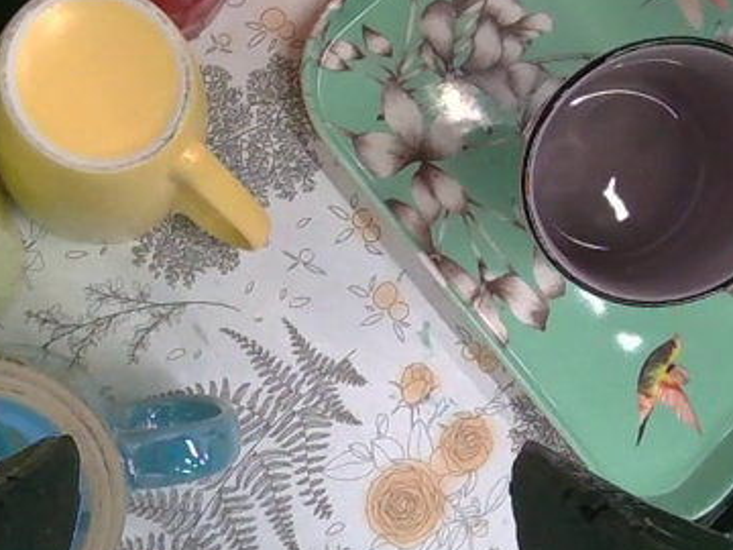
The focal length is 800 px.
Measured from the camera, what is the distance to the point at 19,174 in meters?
0.246

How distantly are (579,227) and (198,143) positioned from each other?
6.65 inches

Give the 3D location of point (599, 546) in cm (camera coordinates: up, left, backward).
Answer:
(-3.6, -3.1, -10.4)

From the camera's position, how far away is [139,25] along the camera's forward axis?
0.788 feet

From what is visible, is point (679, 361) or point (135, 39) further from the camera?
point (679, 361)

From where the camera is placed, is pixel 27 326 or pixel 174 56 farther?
pixel 27 326

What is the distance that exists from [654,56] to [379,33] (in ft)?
0.437

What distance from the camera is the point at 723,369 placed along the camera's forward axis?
428 millimetres

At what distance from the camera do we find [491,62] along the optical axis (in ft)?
1.280

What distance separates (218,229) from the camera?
0.328m

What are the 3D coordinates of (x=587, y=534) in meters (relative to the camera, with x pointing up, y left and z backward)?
(-0.036, -0.031, -0.109)

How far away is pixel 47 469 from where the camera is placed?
0.124 m

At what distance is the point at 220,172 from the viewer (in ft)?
0.886

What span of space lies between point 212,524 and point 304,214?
14.4 centimetres

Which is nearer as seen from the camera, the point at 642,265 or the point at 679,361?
the point at 642,265

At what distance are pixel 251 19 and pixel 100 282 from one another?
5.23 inches

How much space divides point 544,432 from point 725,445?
10.9 centimetres

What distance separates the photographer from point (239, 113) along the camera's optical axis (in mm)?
354

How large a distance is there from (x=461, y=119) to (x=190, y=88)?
0.170 meters

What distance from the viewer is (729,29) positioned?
43.5 centimetres

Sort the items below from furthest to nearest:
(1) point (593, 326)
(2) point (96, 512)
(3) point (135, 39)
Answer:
(1) point (593, 326) > (3) point (135, 39) > (2) point (96, 512)

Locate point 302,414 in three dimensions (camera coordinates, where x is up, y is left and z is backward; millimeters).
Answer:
(-63, 29, -356)

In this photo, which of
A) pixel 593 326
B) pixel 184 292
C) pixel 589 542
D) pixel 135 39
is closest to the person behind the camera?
pixel 589 542
